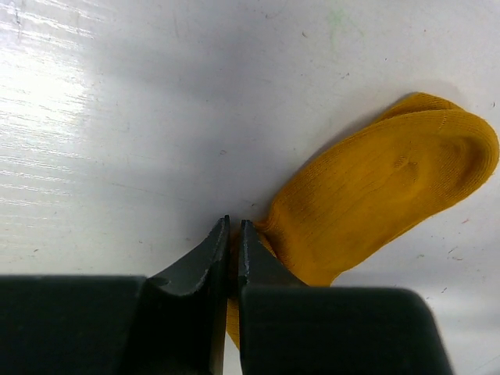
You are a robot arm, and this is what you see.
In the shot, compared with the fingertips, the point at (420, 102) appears higher.
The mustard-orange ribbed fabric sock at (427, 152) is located 10 cm from the end effector's fingertips.
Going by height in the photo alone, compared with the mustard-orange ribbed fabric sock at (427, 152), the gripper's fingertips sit lower.
